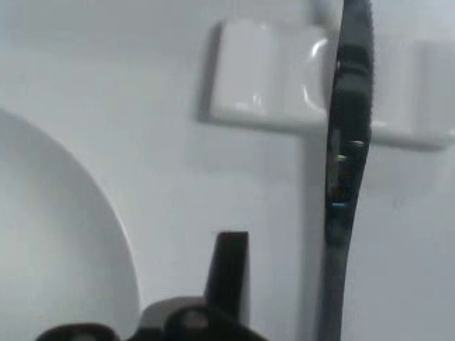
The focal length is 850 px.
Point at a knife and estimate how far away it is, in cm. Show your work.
Position in the image: (352, 76)
Endpoints: (327, 153), (366, 156)
Apparent size = √((366 - 327)² + (156 - 153)²) = 39 px
Real size ≈ 1.5 cm
Depth = focal length · real size / apparent size = 850 · 1.5 / 39 = 32.7 cm
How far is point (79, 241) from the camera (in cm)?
33.2
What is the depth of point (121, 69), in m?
0.35
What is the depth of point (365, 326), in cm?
34.7
